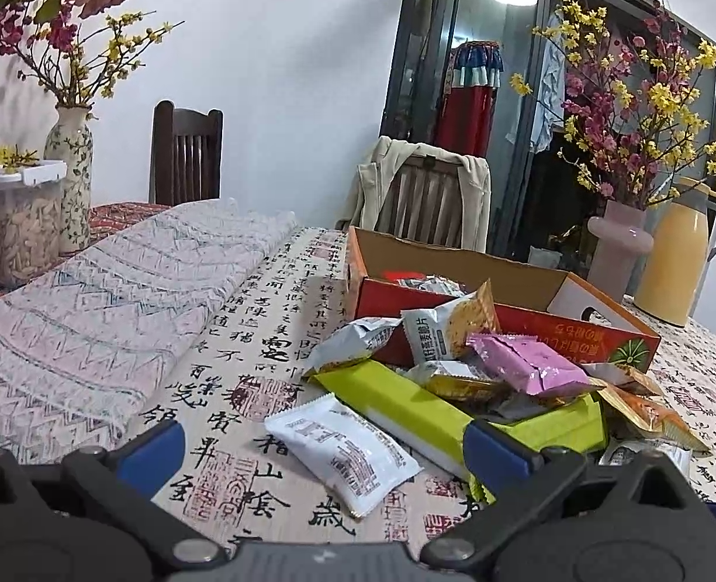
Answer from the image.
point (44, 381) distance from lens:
0.232 m
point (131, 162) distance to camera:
0.833 m
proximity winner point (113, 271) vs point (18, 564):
point (18, 564)
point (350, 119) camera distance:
2.018 m
